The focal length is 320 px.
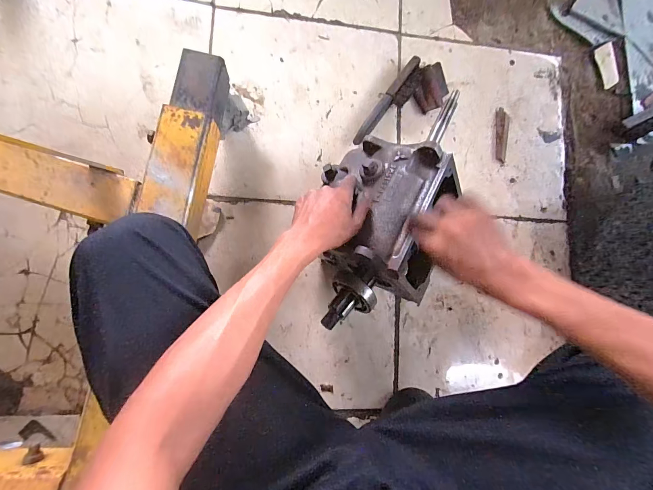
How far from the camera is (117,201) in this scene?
45.2cm

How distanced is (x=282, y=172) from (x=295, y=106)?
142mm

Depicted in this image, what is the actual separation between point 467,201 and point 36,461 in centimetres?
65.8

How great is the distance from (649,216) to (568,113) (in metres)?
0.30

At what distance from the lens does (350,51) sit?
0.69 meters

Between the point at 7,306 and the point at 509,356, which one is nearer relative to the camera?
the point at 7,306

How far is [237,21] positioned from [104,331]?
65.6cm

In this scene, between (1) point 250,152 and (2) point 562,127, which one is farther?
(2) point 562,127

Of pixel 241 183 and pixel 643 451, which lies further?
pixel 241 183

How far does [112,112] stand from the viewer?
619 millimetres

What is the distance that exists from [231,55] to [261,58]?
0.200 feet

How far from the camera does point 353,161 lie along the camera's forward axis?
55.9cm

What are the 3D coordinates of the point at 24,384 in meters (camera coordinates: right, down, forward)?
(-0.530, 0.245, 0.566)

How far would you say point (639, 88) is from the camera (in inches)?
30.31

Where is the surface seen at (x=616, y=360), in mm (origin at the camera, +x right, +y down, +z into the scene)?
(260, 104, 289)

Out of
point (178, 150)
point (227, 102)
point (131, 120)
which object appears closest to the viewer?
point (178, 150)

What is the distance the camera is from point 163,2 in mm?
655

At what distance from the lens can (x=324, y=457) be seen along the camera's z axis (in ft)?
1.18

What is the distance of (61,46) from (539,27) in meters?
1.03

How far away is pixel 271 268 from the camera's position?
0.35 m

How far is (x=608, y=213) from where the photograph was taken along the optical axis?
0.66 metres

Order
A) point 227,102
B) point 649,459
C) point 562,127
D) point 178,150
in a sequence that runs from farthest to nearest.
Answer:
1. point 562,127
2. point 227,102
3. point 178,150
4. point 649,459

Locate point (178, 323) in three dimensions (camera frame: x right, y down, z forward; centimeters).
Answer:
(-15.1, 8.0, 32.9)
